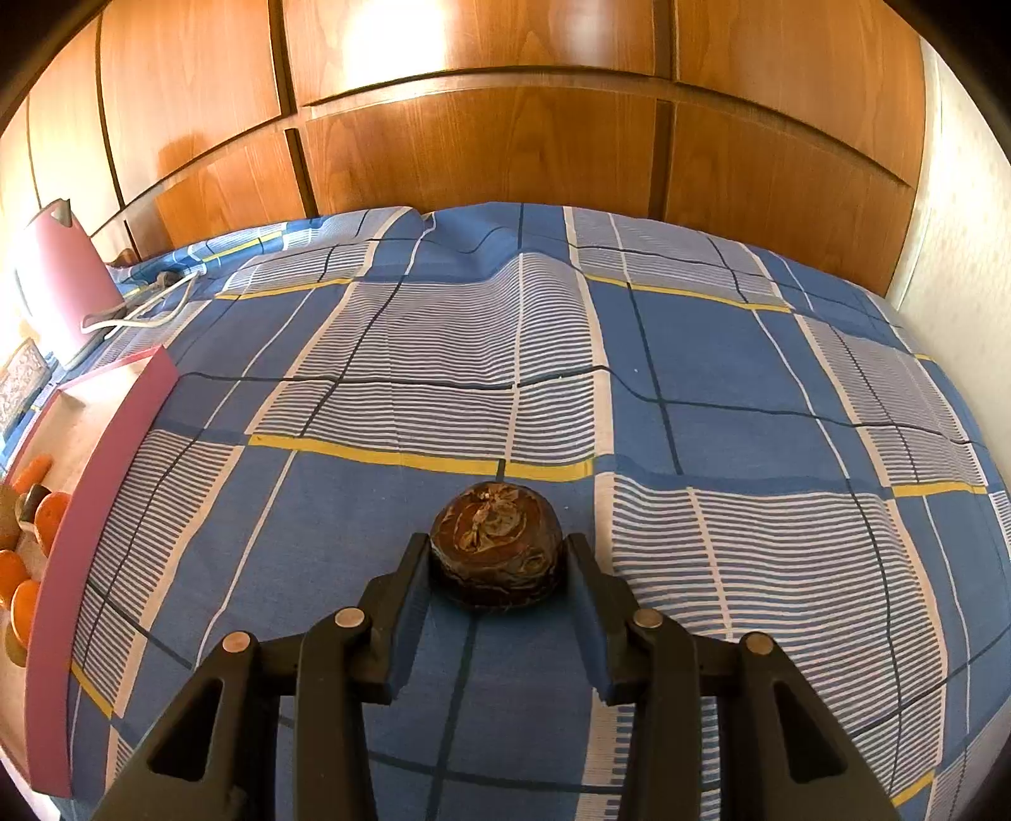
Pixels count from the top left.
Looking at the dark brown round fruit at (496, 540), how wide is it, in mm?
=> Around 38mm.
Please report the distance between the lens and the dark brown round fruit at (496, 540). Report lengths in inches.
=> Around 4.3in.
